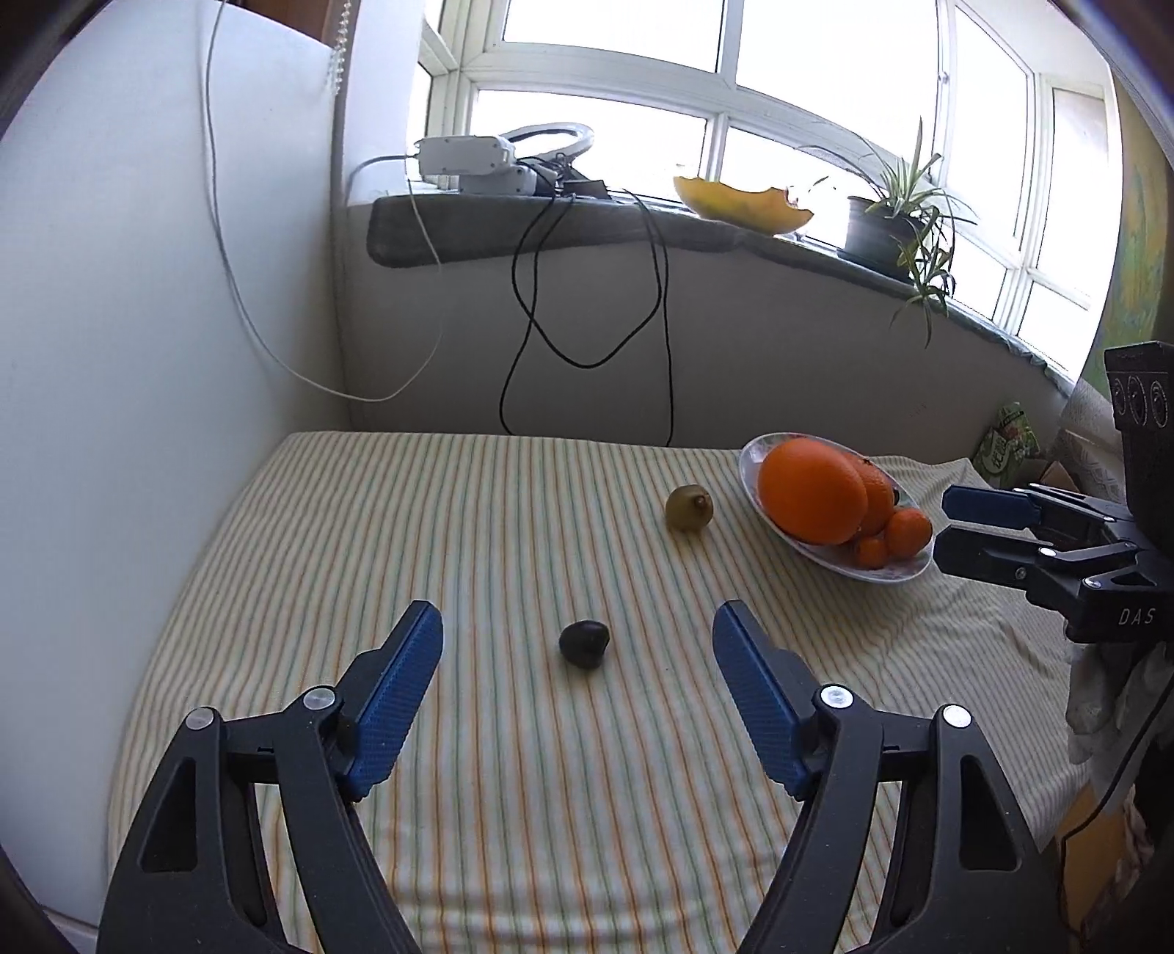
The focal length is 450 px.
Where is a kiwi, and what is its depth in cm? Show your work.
Position in the image: (690, 505)
Opposite edges: (665, 508), (713, 508)
Size in the image = 713 - 665 = 48 px
Actual size ≈ 3.3 cm
Distance from the camera = focal length · actual size / size in the image = 450 · 3.3 / 48 = 30.9 cm
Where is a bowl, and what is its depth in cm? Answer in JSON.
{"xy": [894, 568], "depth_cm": 26.1}
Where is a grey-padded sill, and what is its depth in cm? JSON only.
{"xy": [467, 227], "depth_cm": 41.4}
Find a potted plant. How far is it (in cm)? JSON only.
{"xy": [902, 236], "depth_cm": 42.3}
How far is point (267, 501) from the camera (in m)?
0.276
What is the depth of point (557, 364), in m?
0.524
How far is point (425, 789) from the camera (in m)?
0.153
